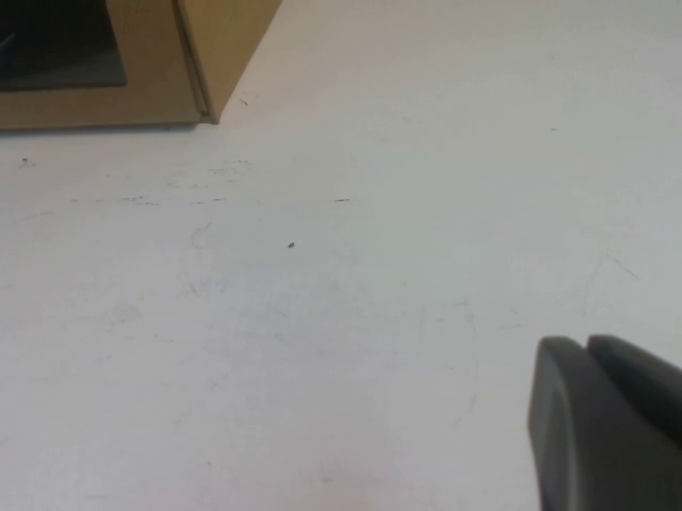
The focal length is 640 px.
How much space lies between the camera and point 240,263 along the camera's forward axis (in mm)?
359

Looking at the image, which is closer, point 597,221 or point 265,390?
point 265,390

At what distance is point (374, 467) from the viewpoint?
10.02 inches

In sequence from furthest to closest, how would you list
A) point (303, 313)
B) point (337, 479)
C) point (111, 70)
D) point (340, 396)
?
point (111, 70), point (303, 313), point (340, 396), point (337, 479)

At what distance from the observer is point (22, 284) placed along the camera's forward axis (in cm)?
36.8

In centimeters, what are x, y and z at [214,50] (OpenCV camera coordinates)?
(-8.6, -16.2, 47.8)

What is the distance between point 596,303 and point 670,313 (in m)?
0.032

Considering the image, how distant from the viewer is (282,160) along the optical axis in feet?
1.434

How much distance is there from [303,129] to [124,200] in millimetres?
135

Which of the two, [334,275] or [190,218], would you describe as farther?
[190,218]

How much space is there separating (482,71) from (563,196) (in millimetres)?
172

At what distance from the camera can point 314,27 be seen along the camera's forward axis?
0.612 metres

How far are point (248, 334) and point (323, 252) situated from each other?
0.069m

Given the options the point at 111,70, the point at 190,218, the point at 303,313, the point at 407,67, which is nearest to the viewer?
the point at 303,313

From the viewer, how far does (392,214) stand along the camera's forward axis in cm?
37.7

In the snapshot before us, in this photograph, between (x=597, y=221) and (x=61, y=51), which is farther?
(x=61, y=51)

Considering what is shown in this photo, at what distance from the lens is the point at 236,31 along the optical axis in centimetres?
52.6

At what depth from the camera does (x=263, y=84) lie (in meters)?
0.529

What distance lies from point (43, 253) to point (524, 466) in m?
0.296

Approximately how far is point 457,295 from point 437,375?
0.171 feet

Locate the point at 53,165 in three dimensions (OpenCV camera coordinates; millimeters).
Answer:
(-200, -75, 467)

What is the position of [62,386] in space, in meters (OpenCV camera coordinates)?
(-0.127, 0.056, 0.307)

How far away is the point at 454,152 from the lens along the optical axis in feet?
1.376
